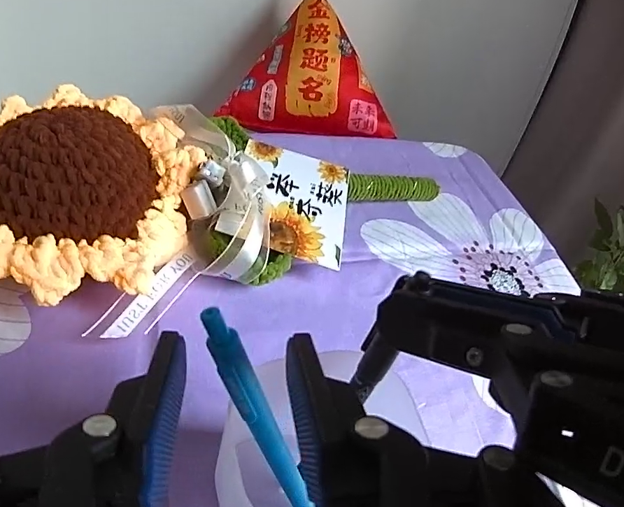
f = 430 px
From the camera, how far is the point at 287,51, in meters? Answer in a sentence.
The camera sees the point at 287,51 at a depth of 0.480 meters.
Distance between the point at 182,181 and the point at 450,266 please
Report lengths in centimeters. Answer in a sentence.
The segment joining the point at 182,181 and the point at 450,266 has a length of 23.1 centimeters.
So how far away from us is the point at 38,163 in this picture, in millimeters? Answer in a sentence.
Measured from the camera, the point at 38,163 is 218 millimeters away.
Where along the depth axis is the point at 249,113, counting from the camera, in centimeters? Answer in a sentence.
From the viewpoint of this photo, the point at 249,113 is 48.8 centimeters away.
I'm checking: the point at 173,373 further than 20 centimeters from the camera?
no
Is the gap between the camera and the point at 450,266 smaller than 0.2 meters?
no
